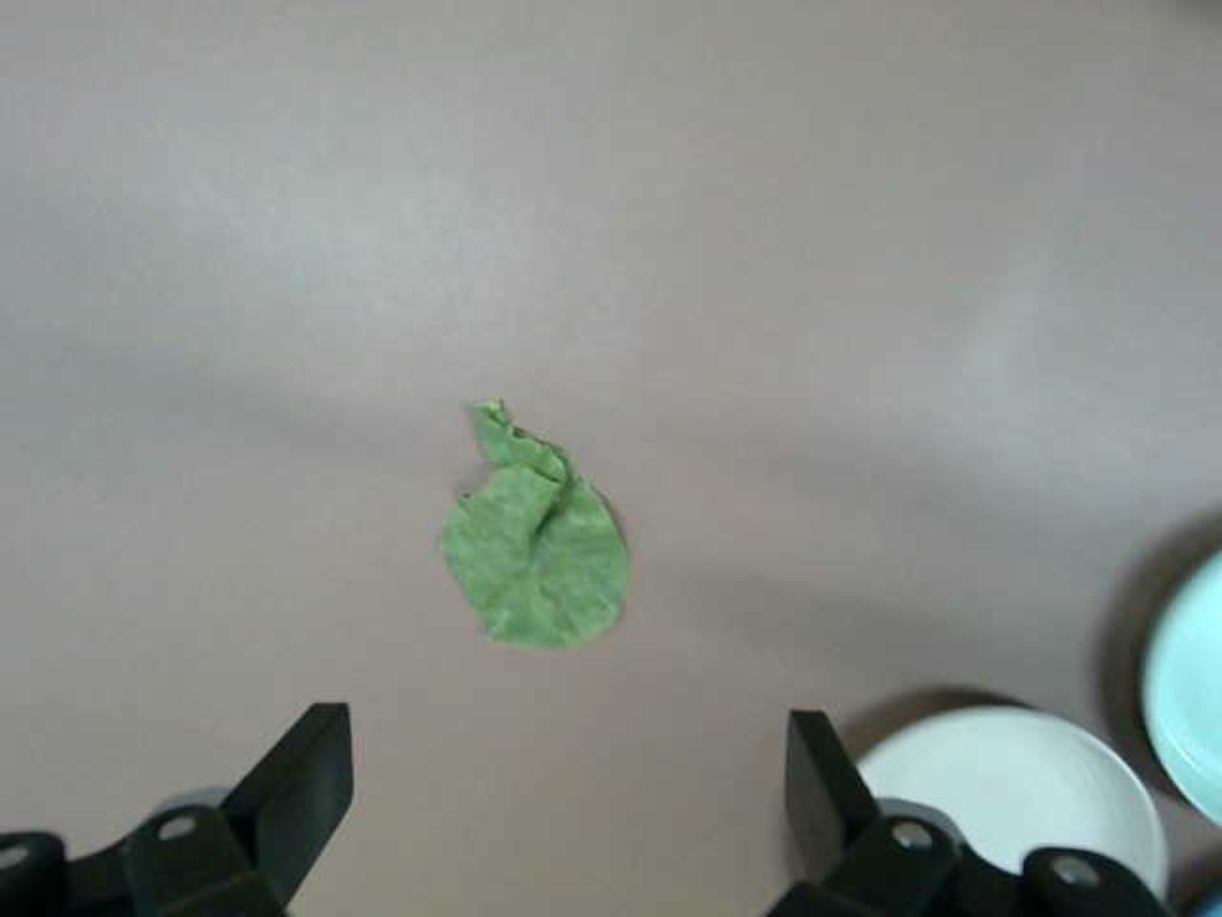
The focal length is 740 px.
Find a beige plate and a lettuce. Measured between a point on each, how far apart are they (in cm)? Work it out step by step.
Beige plate: at (1011, 793), depth ~ 44.1 cm
Lettuce: at (535, 554), depth ~ 43.4 cm
Offset in the image plane ~ 31.9 cm
Depth offset = 44.1 - 43.4 = 0.7 cm
Total distance = sqrt(offset in the image plane**2 + depth offset**2) = sqrt(31.9**2 + 0.7**2) = 31.9 cm
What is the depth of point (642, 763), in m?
0.458
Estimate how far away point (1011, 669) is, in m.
0.437
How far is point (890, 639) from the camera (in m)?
0.437
